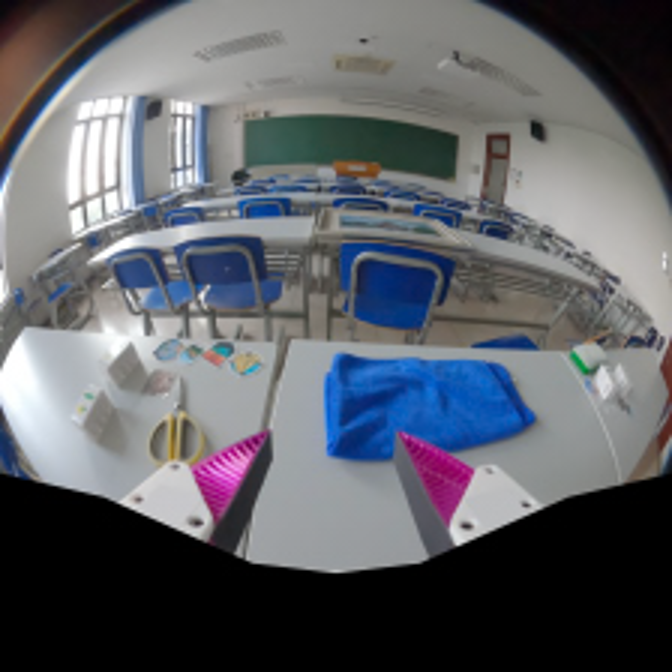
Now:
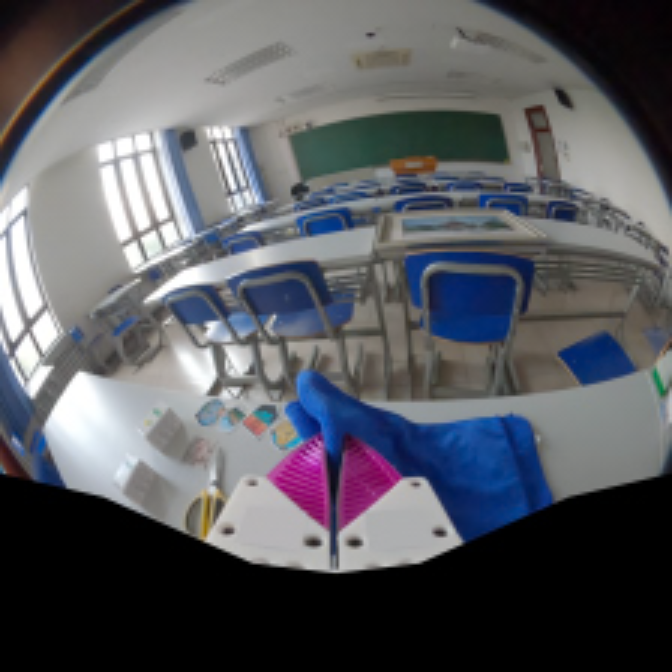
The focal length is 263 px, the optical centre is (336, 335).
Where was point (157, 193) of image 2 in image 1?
[112, 159]
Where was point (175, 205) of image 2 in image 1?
[123, 174]
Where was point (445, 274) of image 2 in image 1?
[374, 262]
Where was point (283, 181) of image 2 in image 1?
[227, 165]
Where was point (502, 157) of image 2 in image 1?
[447, 175]
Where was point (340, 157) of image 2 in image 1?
[287, 150]
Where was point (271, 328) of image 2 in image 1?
[203, 300]
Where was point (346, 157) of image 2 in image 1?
[293, 151]
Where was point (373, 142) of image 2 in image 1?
[323, 140]
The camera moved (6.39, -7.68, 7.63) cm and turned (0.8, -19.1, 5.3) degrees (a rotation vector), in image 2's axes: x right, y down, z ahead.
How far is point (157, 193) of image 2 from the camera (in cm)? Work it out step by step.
In image 1: (112, 159)
Lens distortion: too large to triangulate
Estimated depth ≈ 335.8 cm
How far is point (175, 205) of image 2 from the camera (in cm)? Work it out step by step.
In image 1: (123, 174)
Lens distortion: too large to triangulate
Estimated depth ≈ 374.3 cm
